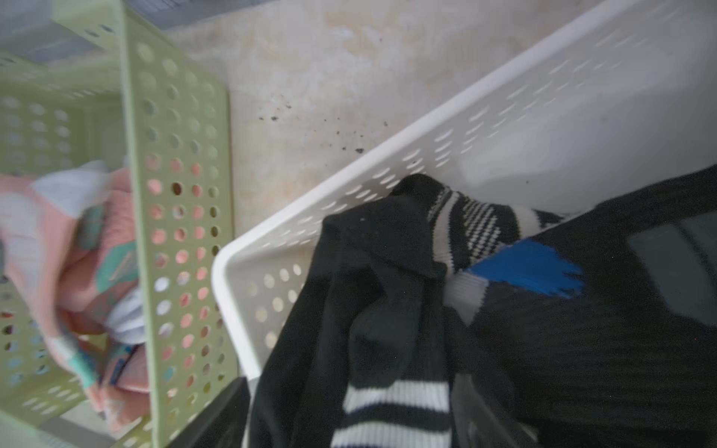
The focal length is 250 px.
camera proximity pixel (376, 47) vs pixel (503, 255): pixel (503, 255)
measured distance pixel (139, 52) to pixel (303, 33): 10.8 centimeters
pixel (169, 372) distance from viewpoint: 16.6 centimeters
